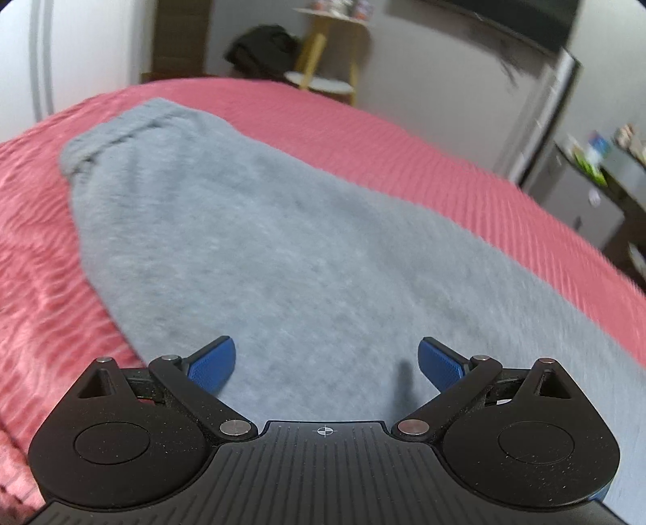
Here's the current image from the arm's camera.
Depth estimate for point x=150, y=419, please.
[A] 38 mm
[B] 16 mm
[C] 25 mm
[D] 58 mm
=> D
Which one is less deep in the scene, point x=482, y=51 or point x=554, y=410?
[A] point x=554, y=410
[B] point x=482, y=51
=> A
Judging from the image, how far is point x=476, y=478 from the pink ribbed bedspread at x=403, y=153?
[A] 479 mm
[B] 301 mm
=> A
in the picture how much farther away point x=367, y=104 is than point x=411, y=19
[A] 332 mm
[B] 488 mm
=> B
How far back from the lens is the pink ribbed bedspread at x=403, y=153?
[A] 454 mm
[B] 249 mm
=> A
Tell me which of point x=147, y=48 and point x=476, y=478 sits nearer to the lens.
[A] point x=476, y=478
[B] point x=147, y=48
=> A
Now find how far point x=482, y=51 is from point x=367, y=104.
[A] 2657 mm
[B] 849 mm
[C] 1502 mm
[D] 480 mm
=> B
